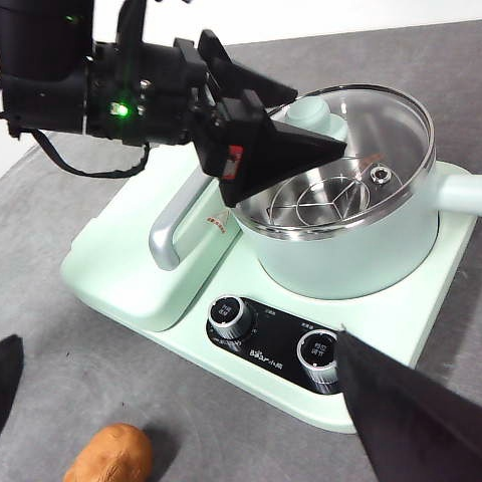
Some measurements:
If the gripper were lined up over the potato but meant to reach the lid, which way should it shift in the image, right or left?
Right.
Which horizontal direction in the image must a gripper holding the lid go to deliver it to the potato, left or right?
Left.
